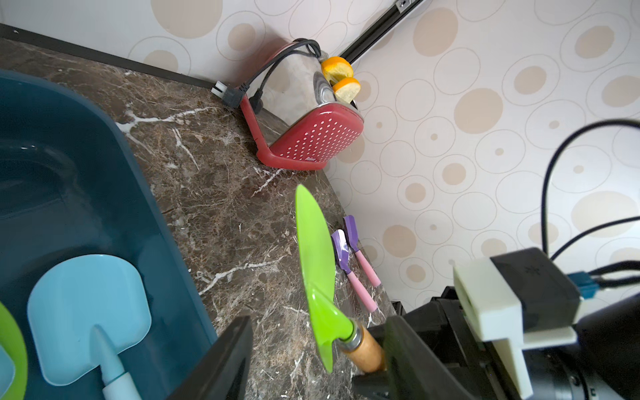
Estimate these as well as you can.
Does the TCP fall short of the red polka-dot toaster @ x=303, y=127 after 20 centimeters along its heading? Yep
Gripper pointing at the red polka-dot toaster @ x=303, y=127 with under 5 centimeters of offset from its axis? Yep
